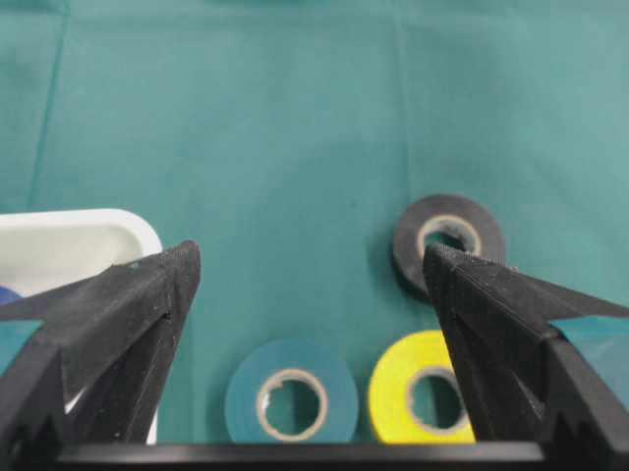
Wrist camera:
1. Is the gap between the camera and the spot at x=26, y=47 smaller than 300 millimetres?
no
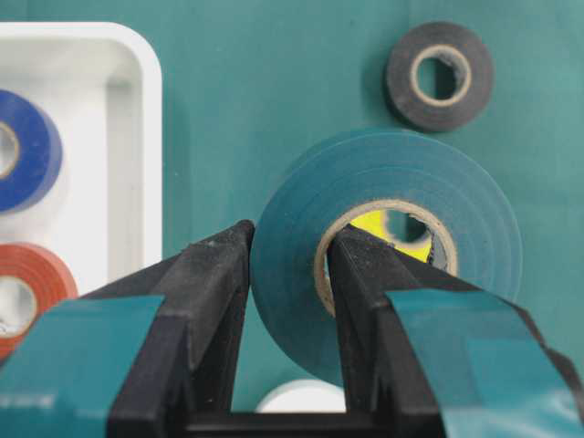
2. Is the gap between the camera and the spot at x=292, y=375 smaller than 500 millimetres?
yes
